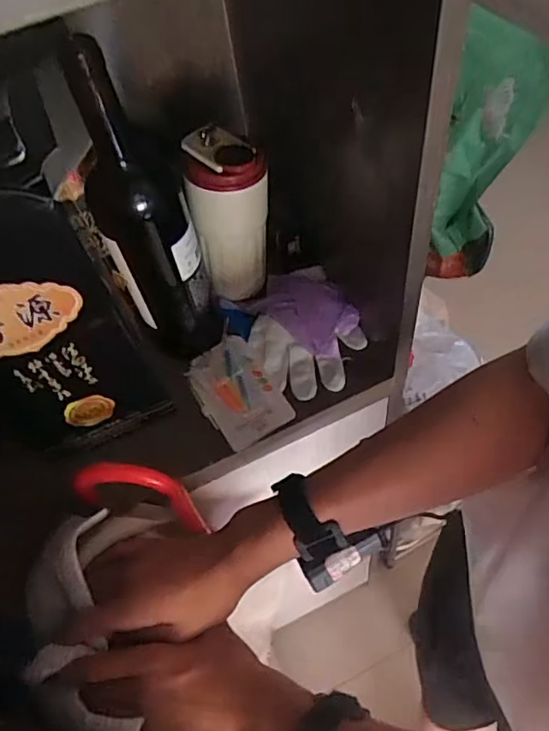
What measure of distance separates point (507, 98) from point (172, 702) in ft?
1.479

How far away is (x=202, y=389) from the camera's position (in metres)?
0.559

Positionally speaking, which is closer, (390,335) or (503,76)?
(503,76)

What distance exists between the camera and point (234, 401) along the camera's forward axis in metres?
0.552

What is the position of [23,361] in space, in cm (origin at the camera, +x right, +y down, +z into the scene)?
(-18.5, -0.1, 42.6)

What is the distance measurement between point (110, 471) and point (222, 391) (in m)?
0.138

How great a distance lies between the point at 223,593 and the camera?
0.413 metres

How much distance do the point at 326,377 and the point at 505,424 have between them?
22.4cm

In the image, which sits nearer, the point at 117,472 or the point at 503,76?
the point at 503,76

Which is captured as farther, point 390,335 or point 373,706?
point 373,706

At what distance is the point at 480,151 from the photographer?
1.198 feet

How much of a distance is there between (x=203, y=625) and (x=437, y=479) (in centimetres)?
20.8

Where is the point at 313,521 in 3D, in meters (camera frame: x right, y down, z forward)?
(0.029, 0.116, 0.402)

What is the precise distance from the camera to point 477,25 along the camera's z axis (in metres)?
0.326

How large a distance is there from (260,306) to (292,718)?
37.9cm

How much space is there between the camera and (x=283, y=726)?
36.8 centimetres

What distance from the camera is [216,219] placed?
1.757 ft

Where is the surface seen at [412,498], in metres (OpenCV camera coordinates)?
(0.098, 0.095, 0.386)

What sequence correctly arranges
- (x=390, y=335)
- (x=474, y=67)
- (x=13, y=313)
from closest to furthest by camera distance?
(x=474, y=67) → (x=13, y=313) → (x=390, y=335)

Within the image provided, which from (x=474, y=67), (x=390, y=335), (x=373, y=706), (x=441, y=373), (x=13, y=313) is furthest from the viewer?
(x=373, y=706)

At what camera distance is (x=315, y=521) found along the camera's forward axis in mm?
402

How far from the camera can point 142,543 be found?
47.5cm

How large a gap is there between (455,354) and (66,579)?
2.422 feet
